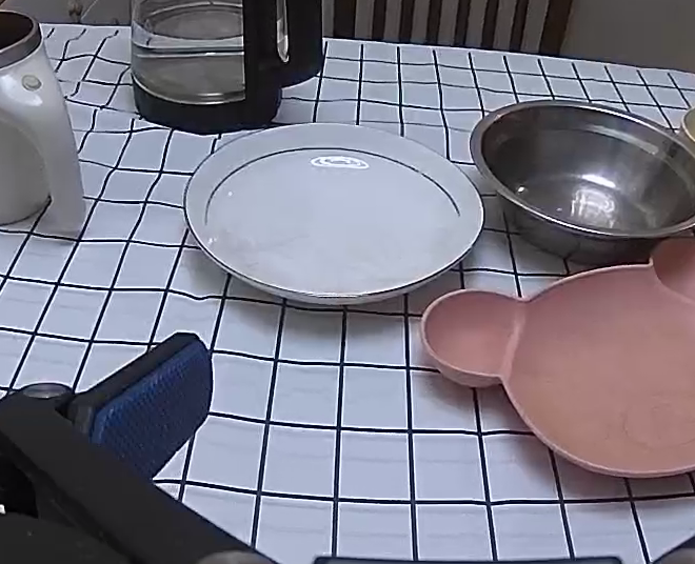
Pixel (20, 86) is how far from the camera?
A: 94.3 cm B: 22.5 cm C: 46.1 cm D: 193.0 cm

C

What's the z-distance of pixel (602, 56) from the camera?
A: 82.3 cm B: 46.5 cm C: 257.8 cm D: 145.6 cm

D

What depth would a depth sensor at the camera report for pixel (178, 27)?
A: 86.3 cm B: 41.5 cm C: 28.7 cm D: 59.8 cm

D

